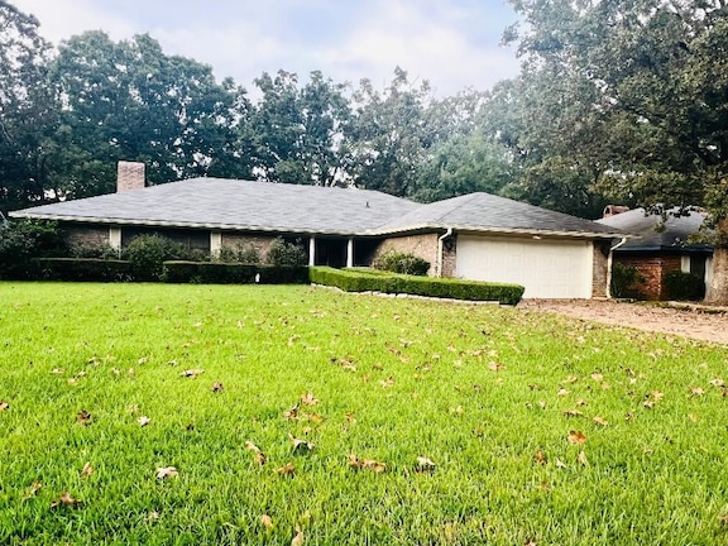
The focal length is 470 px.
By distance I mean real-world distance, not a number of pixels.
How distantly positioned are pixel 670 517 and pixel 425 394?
204cm

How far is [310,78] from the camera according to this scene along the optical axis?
3767 cm

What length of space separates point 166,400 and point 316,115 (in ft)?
122

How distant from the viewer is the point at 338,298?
40.2 ft

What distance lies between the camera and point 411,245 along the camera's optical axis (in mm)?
17817

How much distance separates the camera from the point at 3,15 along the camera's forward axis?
30718 millimetres

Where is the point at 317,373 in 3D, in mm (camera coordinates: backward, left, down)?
(-4599, 454, 989)

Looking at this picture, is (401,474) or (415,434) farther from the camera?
(415,434)

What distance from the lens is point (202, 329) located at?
664cm

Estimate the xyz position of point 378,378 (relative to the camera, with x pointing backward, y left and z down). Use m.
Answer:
(-4.52, -0.14, 1.02)

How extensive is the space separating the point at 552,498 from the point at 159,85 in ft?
127

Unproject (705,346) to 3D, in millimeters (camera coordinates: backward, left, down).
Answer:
(-7269, -5329, 1153)

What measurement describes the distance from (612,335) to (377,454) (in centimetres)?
662

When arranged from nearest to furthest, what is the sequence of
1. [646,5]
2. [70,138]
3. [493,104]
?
1. [646,5]
2. [70,138]
3. [493,104]

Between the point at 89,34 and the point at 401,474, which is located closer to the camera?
the point at 401,474

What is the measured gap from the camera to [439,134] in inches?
1555

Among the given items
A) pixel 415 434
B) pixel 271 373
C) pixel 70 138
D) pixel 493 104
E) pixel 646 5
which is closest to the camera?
pixel 415 434

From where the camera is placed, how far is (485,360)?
5.44 meters

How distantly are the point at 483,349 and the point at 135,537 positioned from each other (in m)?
4.82

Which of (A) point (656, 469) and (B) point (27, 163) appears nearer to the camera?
(A) point (656, 469)

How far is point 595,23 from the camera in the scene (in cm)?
1599

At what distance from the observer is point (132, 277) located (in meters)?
16.3

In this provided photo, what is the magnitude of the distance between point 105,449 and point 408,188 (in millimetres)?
35090
